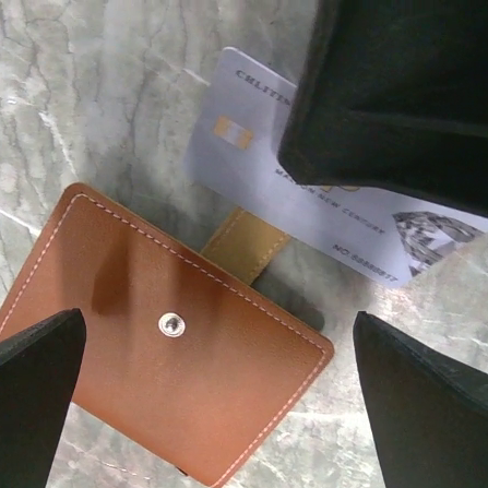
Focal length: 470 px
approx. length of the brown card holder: 4.0in
